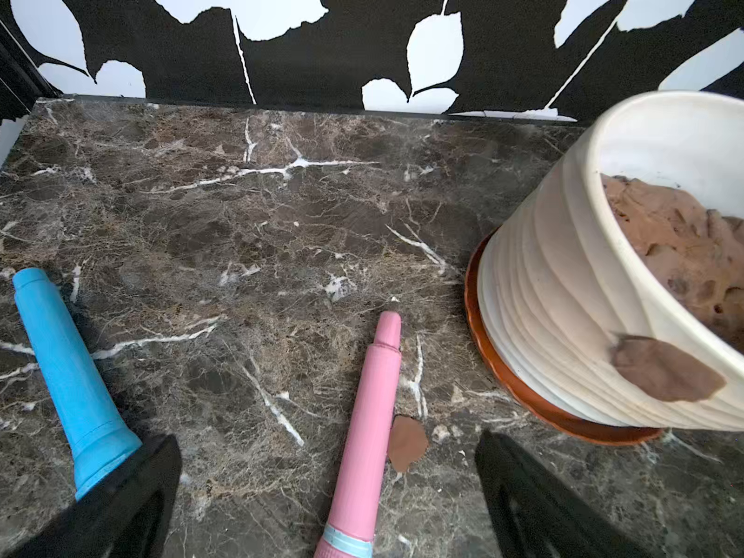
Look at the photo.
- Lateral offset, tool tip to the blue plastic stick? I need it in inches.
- Left by 6.6 inches
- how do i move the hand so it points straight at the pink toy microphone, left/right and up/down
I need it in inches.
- Right by 0.5 inches; down by 6.4 inches
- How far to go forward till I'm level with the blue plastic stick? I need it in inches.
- Approximately 3.6 inches
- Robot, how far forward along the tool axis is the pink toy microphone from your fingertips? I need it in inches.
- Approximately 2.0 inches
